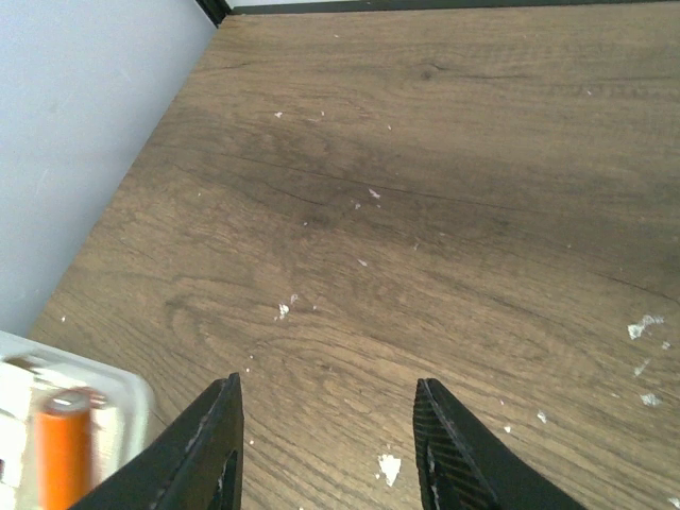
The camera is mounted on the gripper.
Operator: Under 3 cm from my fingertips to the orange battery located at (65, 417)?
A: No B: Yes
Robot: A: No
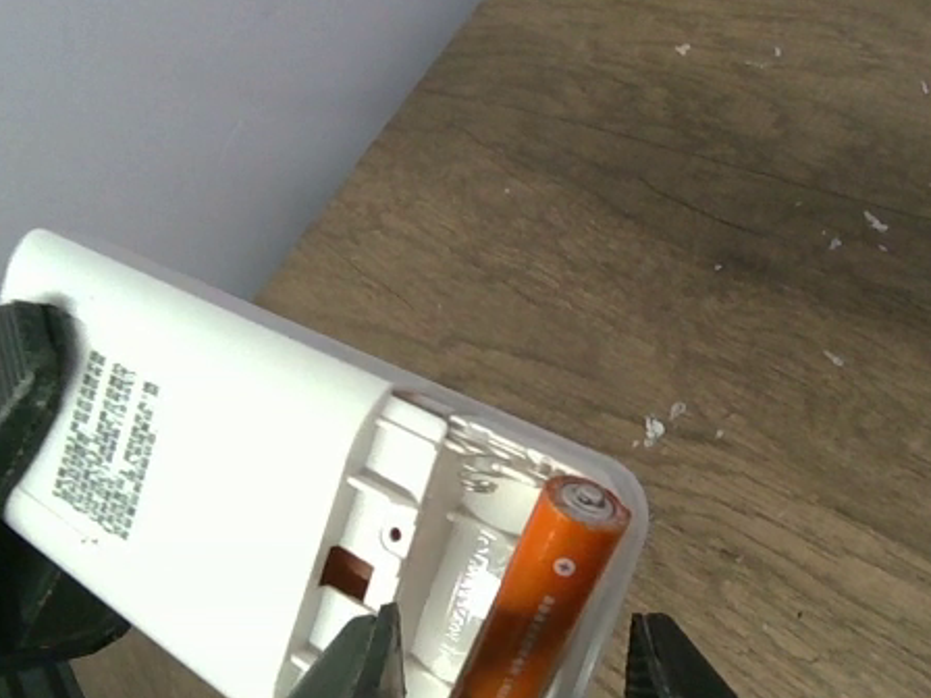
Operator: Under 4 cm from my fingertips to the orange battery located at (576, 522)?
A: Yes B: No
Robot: A: Yes
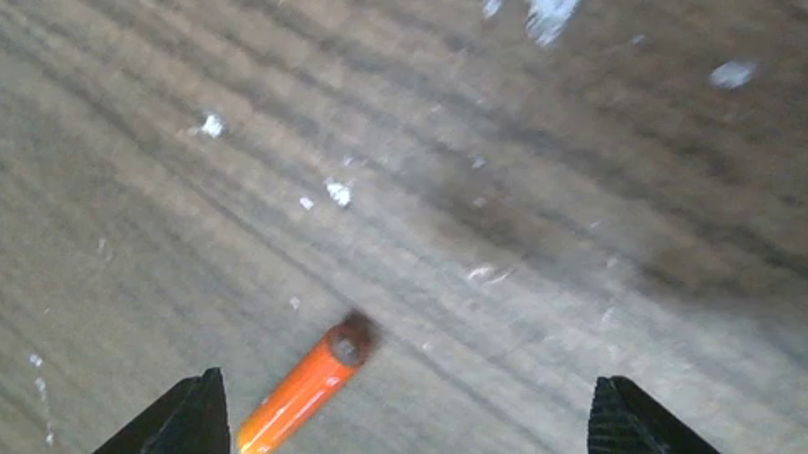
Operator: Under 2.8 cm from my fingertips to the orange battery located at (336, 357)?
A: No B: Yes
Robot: A: No
